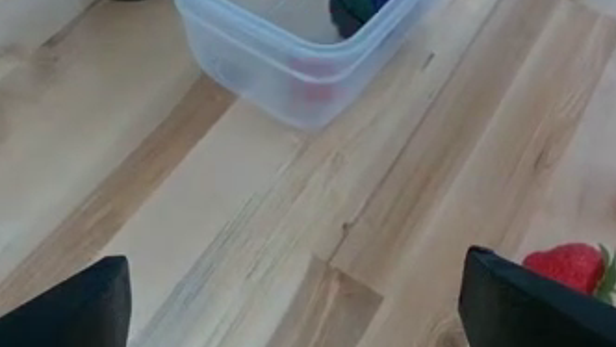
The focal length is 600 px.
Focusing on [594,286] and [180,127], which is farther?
[180,127]

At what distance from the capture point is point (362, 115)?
361mm

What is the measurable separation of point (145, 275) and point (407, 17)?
0.20 meters

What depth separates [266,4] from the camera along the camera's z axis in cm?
40.5

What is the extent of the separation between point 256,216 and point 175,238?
0.146ft

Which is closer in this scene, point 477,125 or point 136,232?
point 136,232

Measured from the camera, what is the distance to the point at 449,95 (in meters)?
0.38

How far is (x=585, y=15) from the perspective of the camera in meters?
0.42

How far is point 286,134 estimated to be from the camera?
348 millimetres

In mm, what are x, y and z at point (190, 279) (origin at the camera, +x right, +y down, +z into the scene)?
(-59, 53, 295)

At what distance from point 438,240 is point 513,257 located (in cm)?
3.7

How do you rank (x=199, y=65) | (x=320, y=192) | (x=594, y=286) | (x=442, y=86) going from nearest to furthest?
(x=594, y=286)
(x=320, y=192)
(x=199, y=65)
(x=442, y=86)

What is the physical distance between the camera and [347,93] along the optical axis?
32.9 centimetres

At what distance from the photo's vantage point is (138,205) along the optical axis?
314 millimetres

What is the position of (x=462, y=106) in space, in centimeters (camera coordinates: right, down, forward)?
(9.1, -4.0, 37.1)

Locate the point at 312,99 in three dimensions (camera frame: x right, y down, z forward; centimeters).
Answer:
(0.1, -3.8, 31.1)

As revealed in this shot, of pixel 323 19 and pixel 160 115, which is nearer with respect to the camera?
pixel 160 115

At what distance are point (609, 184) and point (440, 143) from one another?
9.2 centimetres

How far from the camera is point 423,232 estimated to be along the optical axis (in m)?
0.32

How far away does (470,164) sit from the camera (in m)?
0.35

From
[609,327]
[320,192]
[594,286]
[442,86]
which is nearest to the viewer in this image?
[609,327]

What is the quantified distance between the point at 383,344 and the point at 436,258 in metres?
0.05

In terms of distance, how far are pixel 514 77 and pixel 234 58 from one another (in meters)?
0.18
